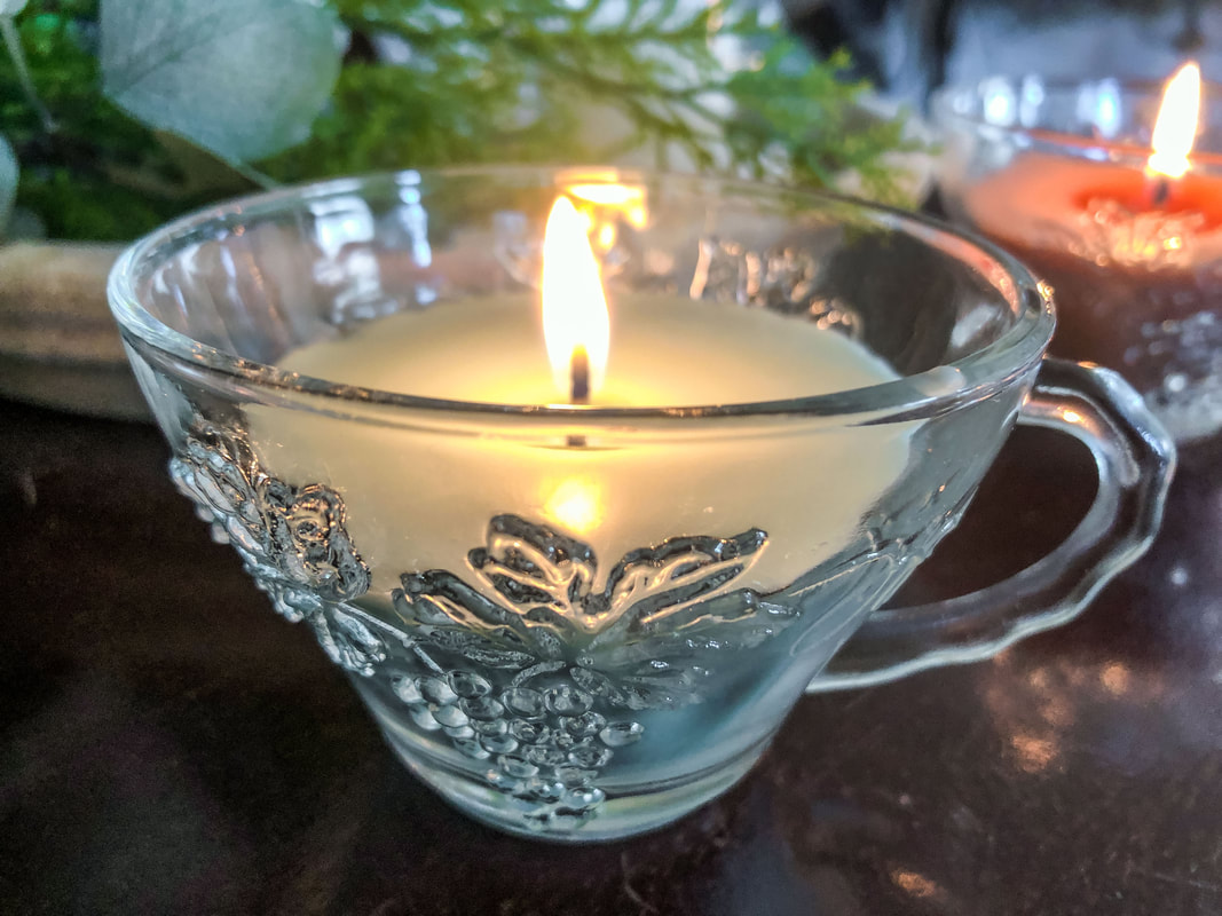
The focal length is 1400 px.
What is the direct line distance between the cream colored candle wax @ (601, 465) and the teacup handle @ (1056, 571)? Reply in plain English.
6.0 centimetres or so.
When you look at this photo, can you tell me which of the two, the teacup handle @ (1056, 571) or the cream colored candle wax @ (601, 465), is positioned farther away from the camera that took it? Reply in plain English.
The teacup handle is more distant.
